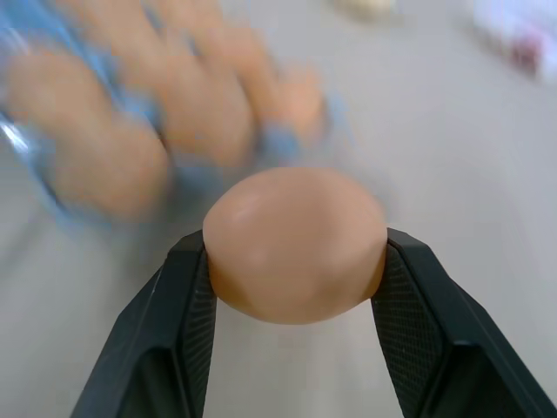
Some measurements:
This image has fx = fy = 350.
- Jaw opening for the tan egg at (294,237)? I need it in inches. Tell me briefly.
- Maybe 1.6 in.
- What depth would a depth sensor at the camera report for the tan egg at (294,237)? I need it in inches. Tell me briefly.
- Somewhere near 3.0 in.
